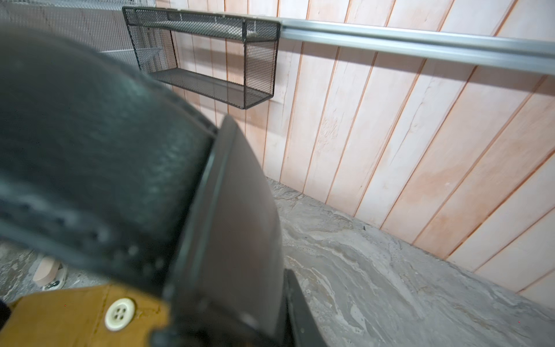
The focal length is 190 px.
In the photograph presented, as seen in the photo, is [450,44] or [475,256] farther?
[475,256]

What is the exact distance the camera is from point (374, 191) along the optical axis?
46.0 cm

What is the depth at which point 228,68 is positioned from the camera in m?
0.519

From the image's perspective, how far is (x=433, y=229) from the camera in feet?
1.378

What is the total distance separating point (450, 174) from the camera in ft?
1.195

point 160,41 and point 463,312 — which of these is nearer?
point 463,312

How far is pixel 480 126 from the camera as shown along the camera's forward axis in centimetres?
31.7

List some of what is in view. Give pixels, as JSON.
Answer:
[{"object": "belt", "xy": [105, 165]}]

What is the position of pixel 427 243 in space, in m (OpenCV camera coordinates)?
(0.367, 0.154, 0.439)

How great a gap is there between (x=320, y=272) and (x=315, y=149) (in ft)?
0.875

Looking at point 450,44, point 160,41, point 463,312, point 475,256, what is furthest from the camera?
point 160,41

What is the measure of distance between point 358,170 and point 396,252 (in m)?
0.189

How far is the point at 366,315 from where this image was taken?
33.9 centimetres

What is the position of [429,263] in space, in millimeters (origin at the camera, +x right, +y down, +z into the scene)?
(354, 187, 418)

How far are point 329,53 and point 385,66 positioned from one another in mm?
105

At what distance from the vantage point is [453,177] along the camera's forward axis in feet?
1.195

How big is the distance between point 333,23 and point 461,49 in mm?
189

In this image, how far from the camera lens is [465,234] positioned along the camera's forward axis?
0.390m
